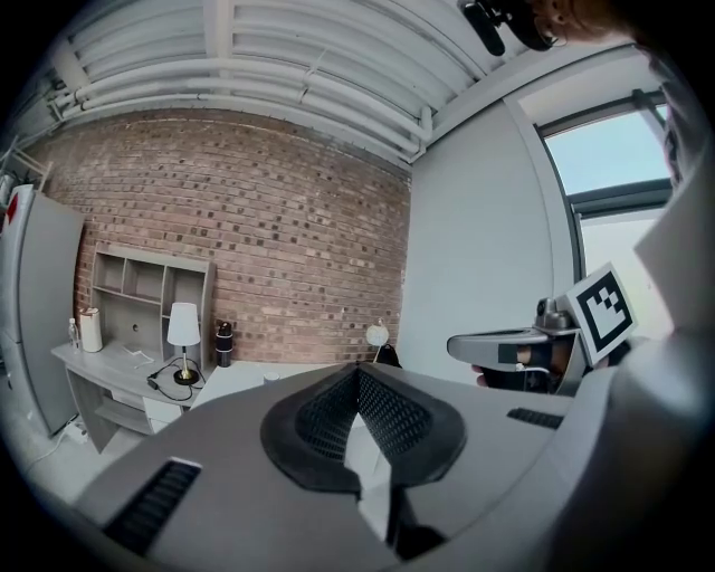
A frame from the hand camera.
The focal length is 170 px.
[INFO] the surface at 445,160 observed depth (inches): 46.4
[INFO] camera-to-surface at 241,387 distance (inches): 25.0
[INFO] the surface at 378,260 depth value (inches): 51.8
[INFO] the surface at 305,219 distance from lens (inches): 42.1
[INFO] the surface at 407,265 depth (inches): 56.5
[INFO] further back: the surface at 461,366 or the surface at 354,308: surface at 354,308
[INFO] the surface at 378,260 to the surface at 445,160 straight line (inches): 43.0
